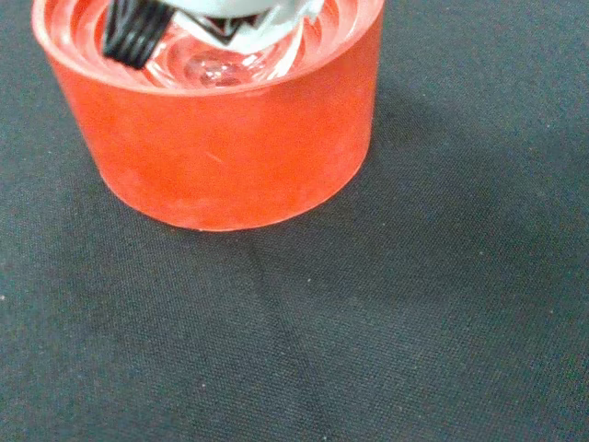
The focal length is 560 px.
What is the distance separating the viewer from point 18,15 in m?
0.24

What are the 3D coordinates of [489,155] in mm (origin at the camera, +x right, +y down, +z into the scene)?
(61, -21, 180)

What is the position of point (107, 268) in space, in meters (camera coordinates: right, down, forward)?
(-0.053, 0.013, 0.157)

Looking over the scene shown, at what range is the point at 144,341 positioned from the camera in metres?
0.14

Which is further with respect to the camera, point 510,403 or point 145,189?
point 145,189

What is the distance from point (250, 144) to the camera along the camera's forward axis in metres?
0.14

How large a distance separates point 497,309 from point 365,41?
7.6 centimetres

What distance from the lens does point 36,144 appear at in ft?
0.62

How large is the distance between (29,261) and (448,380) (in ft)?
0.38

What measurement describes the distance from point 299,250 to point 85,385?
0.06 meters

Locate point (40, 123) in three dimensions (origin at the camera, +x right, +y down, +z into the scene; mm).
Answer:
(-88, -34, 196)

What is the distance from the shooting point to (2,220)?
169 millimetres

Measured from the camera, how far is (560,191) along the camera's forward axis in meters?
0.17

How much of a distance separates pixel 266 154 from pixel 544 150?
0.309 ft

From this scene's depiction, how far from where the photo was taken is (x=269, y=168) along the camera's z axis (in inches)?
5.83

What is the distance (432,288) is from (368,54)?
64mm

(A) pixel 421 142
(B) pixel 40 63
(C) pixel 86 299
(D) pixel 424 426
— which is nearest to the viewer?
(D) pixel 424 426

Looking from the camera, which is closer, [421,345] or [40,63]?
[421,345]

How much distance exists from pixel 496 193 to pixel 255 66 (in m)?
0.08

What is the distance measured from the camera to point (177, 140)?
5.41 inches

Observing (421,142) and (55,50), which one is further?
(421,142)

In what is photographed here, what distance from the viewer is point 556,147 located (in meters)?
0.18

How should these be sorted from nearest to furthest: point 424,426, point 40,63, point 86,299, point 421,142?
point 424,426 → point 86,299 → point 421,142 → point 40,63
